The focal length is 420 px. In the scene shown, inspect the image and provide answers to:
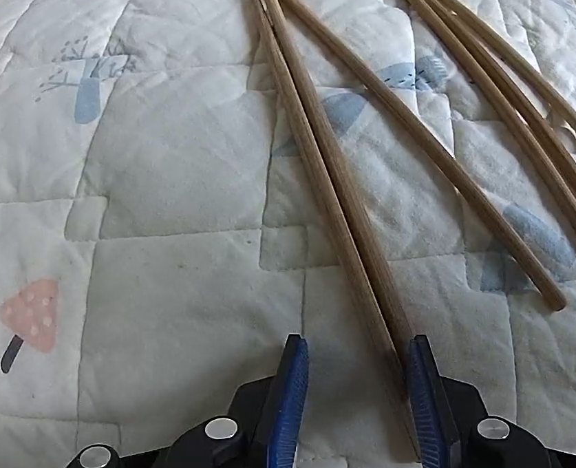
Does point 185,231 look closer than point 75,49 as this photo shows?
Yes

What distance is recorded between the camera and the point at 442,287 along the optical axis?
14.1 cm

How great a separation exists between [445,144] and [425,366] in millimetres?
102

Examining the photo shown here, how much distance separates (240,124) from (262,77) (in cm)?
2.7

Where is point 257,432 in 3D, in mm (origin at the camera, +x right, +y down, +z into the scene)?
(-7, 39, 78)

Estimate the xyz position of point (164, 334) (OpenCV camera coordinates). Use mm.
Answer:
(-41, 32, 130)

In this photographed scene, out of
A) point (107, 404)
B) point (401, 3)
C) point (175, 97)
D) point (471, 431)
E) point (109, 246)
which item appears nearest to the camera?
point (471, 431)

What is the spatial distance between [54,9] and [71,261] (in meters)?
0.163

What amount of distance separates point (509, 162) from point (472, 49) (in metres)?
0.069

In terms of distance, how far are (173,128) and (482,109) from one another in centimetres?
13.7

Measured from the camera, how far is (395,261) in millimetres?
144

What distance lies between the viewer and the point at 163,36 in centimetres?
18.5

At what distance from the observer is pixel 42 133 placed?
0.160 metres

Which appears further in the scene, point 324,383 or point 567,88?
point 567,88

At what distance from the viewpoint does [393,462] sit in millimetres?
116

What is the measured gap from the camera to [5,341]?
0.125 metres

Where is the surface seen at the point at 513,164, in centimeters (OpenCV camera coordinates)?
(9.7, -3.1, 16.3)

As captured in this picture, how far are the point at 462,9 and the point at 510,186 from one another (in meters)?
0.116

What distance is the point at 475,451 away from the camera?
0.224ft

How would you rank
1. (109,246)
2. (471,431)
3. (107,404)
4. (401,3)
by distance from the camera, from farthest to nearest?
(401,3) → (109,246) → (107,404) → (471,431)

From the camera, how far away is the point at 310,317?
0.135m

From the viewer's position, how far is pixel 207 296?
13.6 centimetres

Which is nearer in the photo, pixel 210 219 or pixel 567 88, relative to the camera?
pixel 210 219
